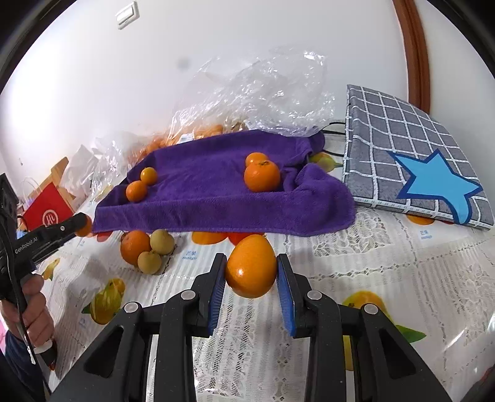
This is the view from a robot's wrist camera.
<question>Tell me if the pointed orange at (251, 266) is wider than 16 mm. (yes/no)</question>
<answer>Yes</answer>
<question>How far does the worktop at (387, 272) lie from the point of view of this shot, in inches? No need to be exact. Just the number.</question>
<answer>5</answer>
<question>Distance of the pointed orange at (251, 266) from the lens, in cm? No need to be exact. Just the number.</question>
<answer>10</answer>
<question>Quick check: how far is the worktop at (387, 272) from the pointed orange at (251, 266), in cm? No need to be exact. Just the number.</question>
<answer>12</answer>
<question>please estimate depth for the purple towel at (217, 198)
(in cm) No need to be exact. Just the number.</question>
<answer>19</answer>
